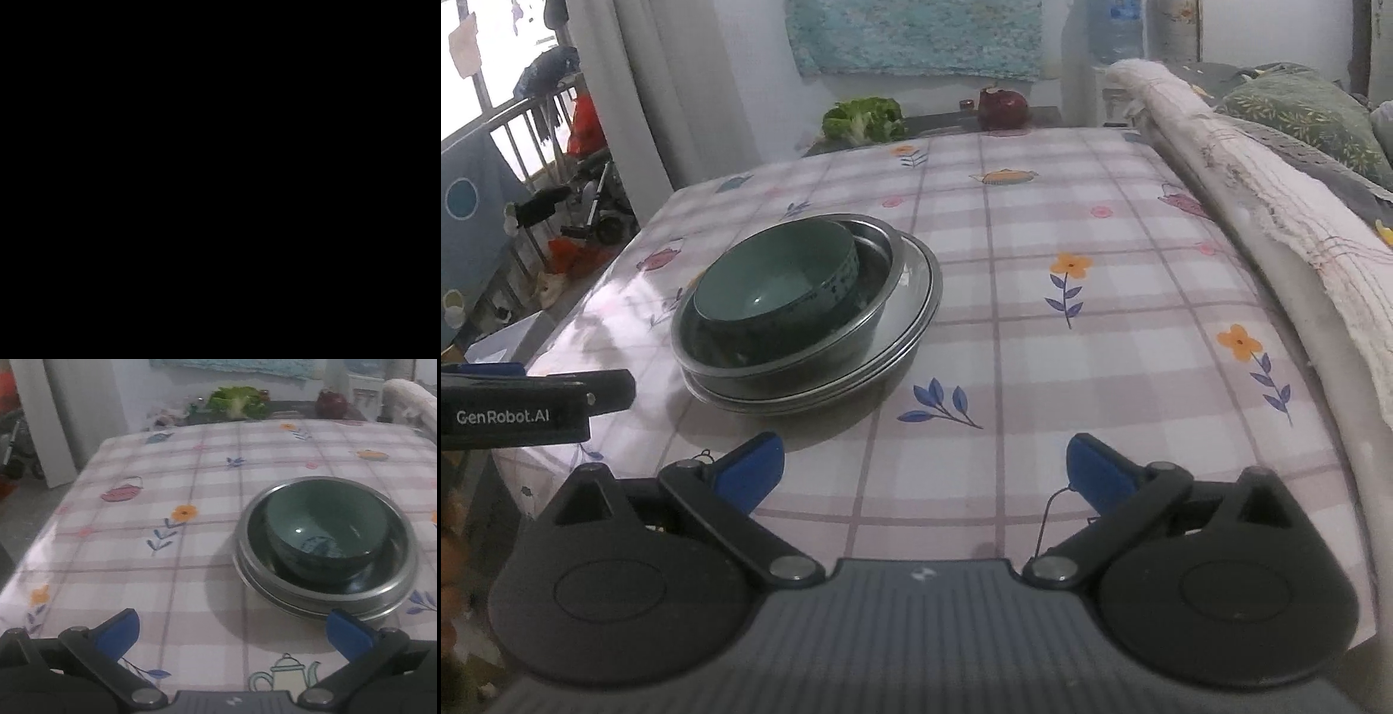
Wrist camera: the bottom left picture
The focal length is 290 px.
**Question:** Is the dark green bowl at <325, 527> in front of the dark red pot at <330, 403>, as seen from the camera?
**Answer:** yes

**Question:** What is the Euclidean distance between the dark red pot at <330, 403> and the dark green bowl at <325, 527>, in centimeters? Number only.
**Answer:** 57

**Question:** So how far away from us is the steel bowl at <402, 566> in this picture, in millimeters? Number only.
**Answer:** 206

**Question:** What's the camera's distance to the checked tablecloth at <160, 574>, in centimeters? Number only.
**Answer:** 31

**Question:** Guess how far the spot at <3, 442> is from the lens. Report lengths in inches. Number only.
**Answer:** 55

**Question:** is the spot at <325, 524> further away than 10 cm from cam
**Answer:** yes

